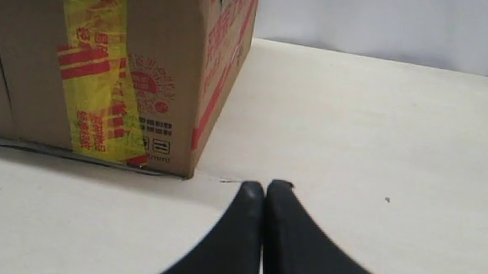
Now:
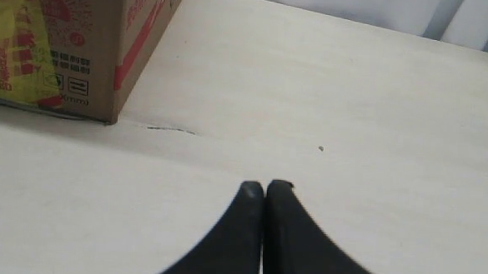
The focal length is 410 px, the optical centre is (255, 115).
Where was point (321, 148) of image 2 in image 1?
[387, 199]
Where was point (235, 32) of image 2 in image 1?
[297, 83]
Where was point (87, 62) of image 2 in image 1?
[169, 126]
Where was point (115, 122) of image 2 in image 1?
[192, 176]
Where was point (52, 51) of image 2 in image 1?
[141, 117]
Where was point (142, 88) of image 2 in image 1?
[214, 143]
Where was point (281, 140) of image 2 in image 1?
[346, 191]
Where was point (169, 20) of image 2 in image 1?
[236, 76]
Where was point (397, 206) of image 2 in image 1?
[470, 261]
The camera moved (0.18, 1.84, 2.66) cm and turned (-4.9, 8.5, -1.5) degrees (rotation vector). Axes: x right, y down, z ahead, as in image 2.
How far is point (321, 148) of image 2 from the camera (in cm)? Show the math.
Same point in image 1: (387, 199)
Lens distortion: small
Corrected for the turn = (387, 199) rotated by (4.9, -8.5, 1.5) degrees = (319, 163)
Shift in y = 163 - 148 = 15 px
Pixels from centre = 163 - 115 = 48 px
Depth = (focal length × move down - pixels from centre × move ahead) / shift = (410 × 1.84 - 48 × 2.66) / 15 = (754.4 - 127.68) / 15 = 626.72 / 15 = 41.8 cm
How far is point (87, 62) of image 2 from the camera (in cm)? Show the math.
Same point in image 1: (169, 126)
Lens distortion: small
Corrected for the turn = (169, 126) rotated by (4.9, -8.5, 1.5) degrees = (103, 87)
Shift in y = 87 - 62 = 25 px
Pixels from centre = 87 - 115 = -28 px
Depth = (focal length × move down - pixels from centre × move ahead) / shift = (410 × 1.84 - (-28) × 2.66) / 25 = (754.4 - (-74.48)) / 25 = 828.88 / 25 = 33.2 cm
